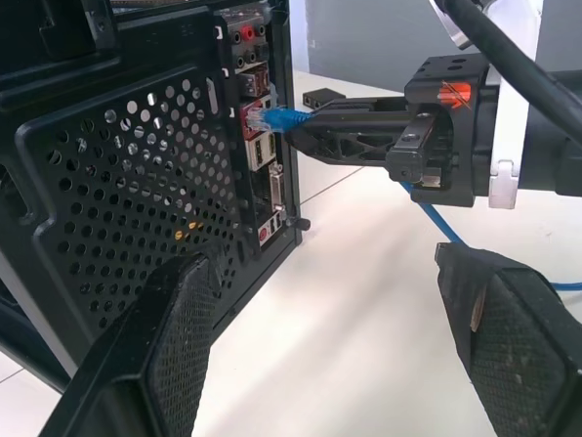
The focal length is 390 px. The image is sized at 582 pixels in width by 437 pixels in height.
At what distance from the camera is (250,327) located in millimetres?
260

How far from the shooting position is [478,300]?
7.7 centimetres

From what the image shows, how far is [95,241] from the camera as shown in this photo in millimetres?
158

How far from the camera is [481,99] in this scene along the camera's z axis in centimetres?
14.0

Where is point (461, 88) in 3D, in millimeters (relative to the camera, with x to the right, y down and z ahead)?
(62, -47, 139)

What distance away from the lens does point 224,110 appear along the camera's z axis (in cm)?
20.8

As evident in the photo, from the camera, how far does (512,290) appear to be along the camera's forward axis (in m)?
0.07

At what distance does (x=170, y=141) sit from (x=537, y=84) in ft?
0.49

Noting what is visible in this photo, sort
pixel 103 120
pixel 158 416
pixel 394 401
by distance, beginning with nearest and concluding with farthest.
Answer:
1. pixel 158 416
2. pixel 103 120
3. pixel 394 401

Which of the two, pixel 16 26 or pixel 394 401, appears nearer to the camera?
pixel 16 26

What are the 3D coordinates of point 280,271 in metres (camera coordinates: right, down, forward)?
(-0.008, 0.042, 0.304)

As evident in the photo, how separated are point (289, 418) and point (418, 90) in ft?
0.57

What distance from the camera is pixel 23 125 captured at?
0.13 metres

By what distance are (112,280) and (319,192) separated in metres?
0.25

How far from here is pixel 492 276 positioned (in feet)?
0.24

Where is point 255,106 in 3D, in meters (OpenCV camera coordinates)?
(-0.021, -0.068, 0.233)

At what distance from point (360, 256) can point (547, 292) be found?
0.804 ft

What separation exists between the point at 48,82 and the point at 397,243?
26.3cm

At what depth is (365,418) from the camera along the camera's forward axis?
201mm

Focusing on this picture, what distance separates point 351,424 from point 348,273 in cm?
11.8

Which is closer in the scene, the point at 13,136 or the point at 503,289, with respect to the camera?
the point at 503,289

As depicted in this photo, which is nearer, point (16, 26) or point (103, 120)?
point (16, 26)

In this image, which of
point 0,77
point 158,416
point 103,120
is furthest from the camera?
point 103,120
